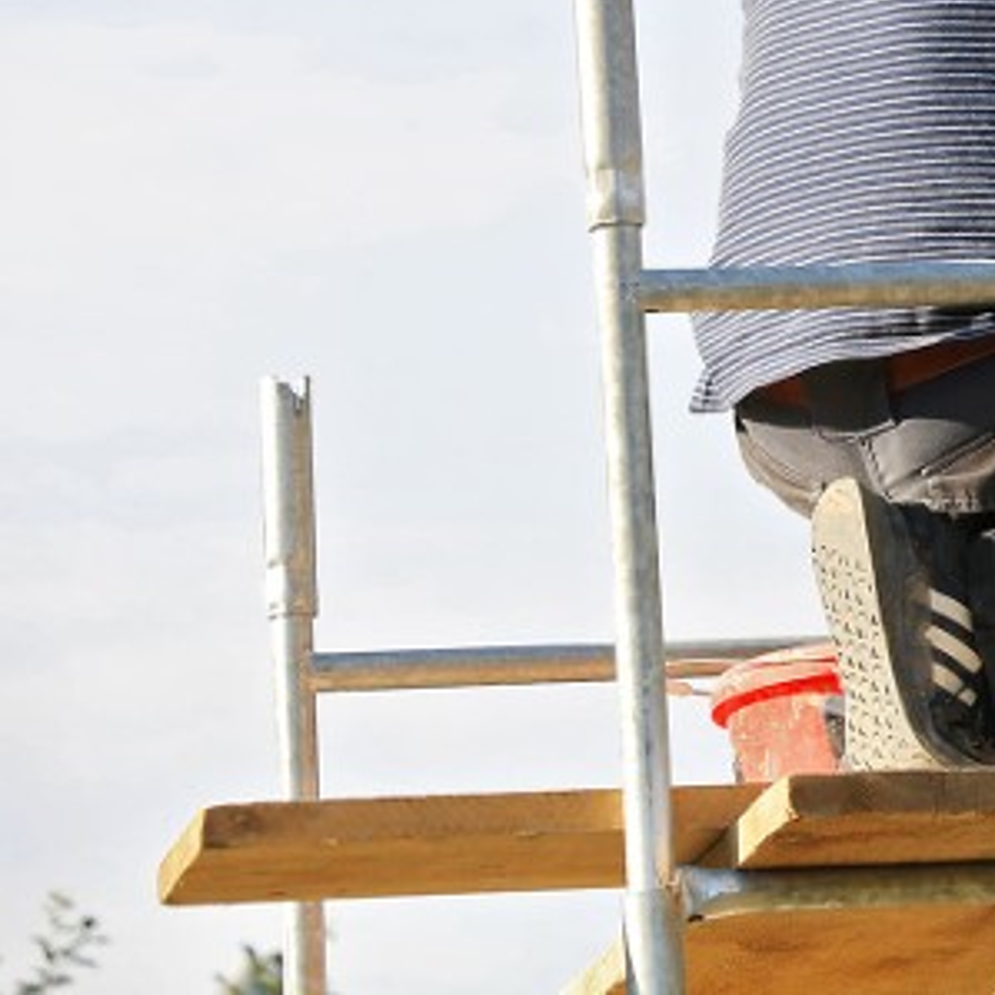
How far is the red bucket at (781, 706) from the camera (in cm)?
1236.7
